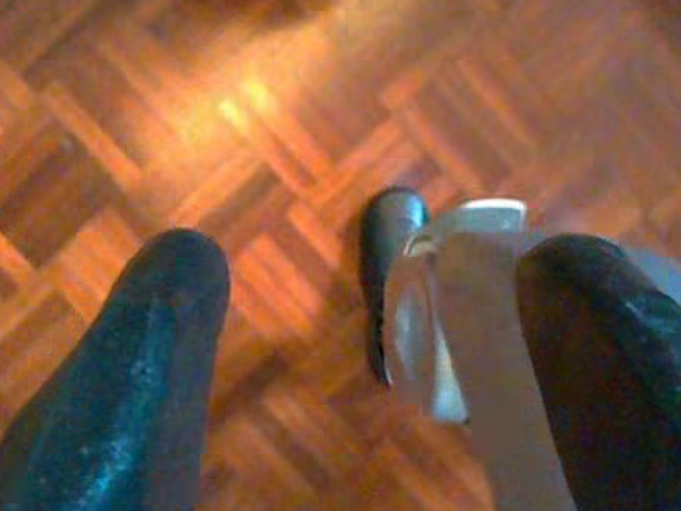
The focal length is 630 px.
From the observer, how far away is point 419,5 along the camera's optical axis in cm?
62.4

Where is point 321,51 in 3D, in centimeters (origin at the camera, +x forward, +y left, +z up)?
(62.5, 2.0, 20.5)

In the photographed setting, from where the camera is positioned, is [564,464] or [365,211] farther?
[365,211]

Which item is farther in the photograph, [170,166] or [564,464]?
[170,166]

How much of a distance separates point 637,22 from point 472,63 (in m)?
0.177

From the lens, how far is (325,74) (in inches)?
24.79

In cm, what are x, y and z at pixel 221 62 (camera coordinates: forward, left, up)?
(62.1, 12.0, 19.4)

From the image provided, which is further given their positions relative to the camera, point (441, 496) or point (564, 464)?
point (441, 496)

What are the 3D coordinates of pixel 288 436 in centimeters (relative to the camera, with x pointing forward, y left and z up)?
(67.3, 5.6, -19.3)

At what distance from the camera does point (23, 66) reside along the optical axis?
0.614 m

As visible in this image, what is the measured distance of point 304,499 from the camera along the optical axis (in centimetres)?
68.4

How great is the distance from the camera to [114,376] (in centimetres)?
6.2

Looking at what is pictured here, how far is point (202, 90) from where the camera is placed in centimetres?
62.4

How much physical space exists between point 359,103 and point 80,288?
346 millimetres

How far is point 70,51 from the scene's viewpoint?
0.614 meters

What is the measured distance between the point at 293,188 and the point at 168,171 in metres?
0.129

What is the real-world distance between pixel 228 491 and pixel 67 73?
467mm

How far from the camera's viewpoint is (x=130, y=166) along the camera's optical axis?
2.078 feet

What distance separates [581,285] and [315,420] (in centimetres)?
61.4

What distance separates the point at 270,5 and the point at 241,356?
0.361m

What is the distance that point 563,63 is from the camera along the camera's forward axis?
641 mm
